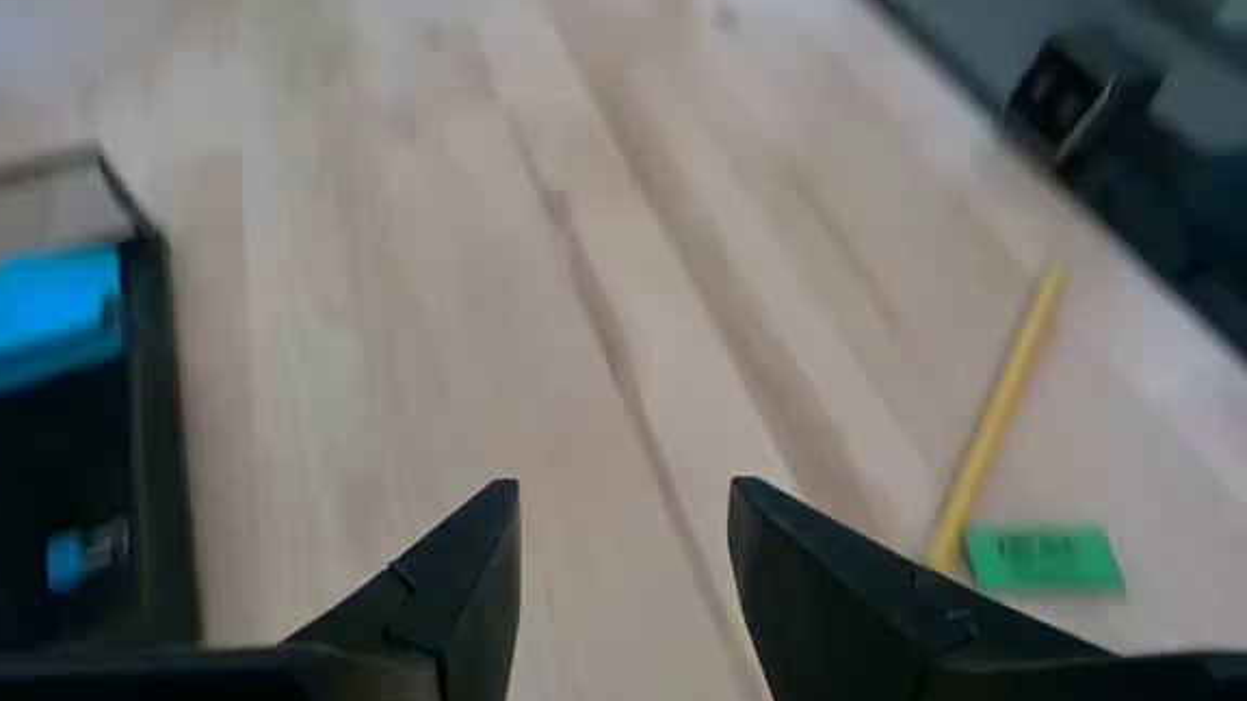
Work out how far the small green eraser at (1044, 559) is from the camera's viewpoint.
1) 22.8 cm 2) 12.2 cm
1) 22.8 cm
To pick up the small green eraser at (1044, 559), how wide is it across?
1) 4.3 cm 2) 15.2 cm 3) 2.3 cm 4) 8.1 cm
3) 2.3 cm
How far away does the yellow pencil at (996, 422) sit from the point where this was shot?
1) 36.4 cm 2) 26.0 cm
2) 26.0 cm
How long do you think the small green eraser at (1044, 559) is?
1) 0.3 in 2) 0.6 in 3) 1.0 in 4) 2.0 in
4) 2.0 in
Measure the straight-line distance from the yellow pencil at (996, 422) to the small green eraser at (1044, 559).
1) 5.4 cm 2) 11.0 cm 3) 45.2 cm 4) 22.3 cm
1) 5.4 cm
